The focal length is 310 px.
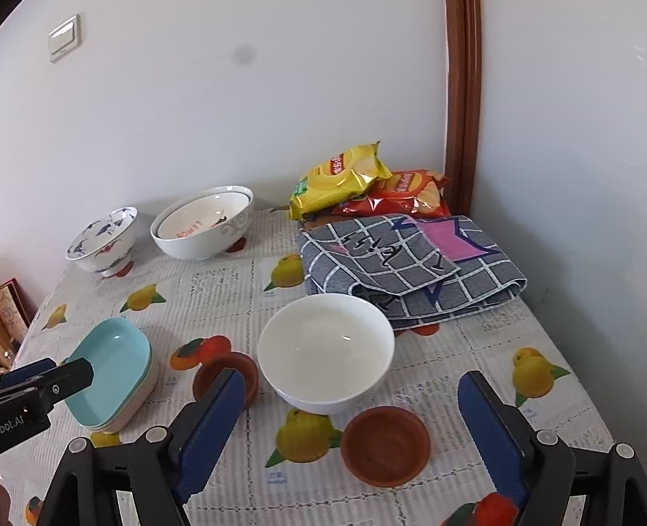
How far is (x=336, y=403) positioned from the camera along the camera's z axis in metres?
0.212

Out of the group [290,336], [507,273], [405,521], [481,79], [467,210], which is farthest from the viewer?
[467,210]

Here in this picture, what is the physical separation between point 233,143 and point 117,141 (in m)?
0.264

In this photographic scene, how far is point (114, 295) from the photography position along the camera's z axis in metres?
0.452

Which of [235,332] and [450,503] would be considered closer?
[450,503]

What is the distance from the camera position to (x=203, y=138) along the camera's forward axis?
21.49 inches

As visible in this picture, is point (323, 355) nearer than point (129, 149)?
Yes

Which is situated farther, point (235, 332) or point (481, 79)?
point (481, 79)

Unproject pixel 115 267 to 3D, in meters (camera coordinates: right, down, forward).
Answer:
(-0.412, -0.001, 0.502)

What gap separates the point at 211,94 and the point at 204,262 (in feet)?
1.064

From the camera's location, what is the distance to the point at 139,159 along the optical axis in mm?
537

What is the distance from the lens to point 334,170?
507mm

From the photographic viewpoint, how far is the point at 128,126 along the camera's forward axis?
49.5 centimetres

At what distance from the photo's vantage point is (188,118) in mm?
518

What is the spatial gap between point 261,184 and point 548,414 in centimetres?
62.0

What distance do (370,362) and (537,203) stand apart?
0.407 m

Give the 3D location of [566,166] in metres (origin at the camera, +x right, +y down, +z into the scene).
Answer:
(0.357, -0.157, 0.335)

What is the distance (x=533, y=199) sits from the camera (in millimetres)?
429

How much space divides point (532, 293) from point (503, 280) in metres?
0.236

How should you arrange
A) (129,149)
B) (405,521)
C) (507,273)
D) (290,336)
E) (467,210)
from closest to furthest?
(405,521) < (290,336) < (507,273) < (129,149) < (467,210)

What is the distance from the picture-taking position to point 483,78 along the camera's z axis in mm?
472

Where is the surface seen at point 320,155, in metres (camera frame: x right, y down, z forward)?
(-0.009, -0.221, 0.605)

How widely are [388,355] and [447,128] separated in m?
0.558
